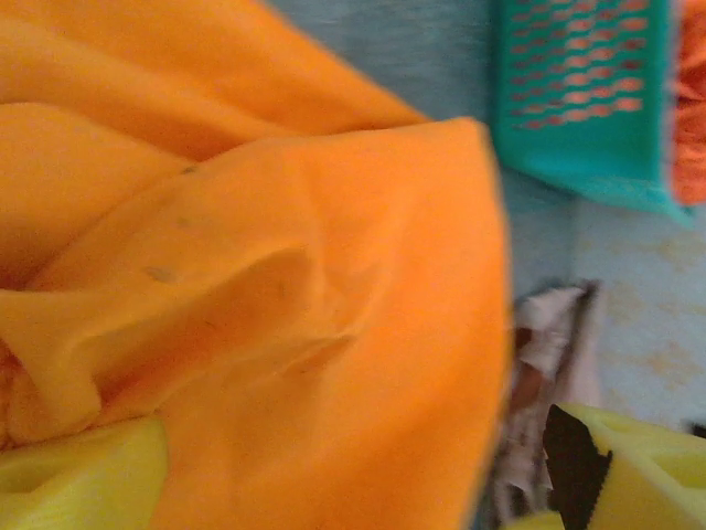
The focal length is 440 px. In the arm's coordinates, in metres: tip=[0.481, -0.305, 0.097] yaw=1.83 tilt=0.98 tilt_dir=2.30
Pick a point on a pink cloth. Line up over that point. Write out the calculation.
Pink cloth: at (541, 343)
Going straight down, the gripper lands at: (212, 380)
Offset right in the picture ≈ 0.280 m
Offset up in the picture ≈ -0.043 m (as if seen from straight overhead; perspective puts the point's pixel above the landing spot)
Picture right, in the arm's axes = (cos(yaw), sin(yaw)) = (cos(1.83), sin(1.83)) = (-0.256, 0.967)
Picture up, in the arm's axes = (-sin(yaw), cos(yaw)) = (-0.967, -0.256)
Move = offset right × picture right + offset up × picture up = 0.280 × (-0.256, 0.967) + (-0.043) × (-0.967, -0.256) = (-0.030, 0.282) m
Target = tip + move = (0.481, -0.305) + (-0.030, 0.282) = (0.451, -0.023) m
Length of the move = √((-0.030)² + 0.282²) = 0.284 m
Lined up before moving (within 0.02 m)? 0.284 ≥ 0.02, so no
